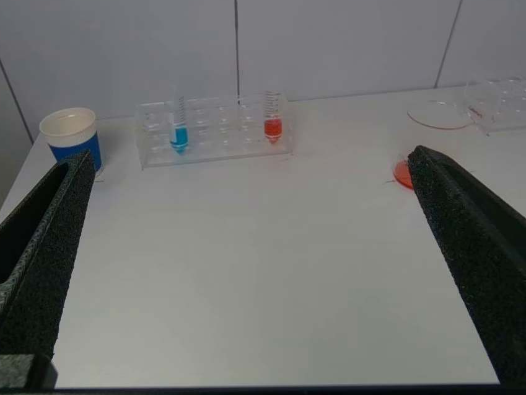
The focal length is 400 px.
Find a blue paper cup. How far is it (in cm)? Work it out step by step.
Position in the image: (67, 126)
Edges: (50, 146), (97, 139)
Size in pixels = √((97 - 50)² + (146 - 139)²) = 48 px
Real size ≈ 6.5 cm
Distance = focal length × real size / size in pixels = 400 × 6.5 / 48 = 54.2 cm
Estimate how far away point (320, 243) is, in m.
0.490
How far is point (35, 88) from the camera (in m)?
0.716
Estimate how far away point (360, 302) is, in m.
0.424
